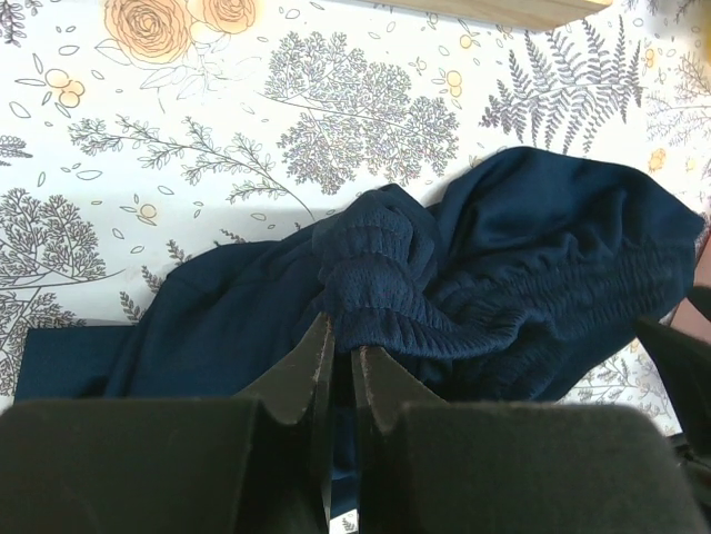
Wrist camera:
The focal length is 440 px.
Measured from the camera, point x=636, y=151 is 350 millimetres away.
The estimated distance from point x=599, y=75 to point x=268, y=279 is 288 millimetres.
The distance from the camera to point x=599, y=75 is 320 millimetres.
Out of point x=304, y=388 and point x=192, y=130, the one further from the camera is point x=192, y=130.
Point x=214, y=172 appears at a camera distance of 238 millimetres.
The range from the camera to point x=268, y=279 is 232 millimetres.
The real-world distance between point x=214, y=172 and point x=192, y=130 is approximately 24 millimetres.
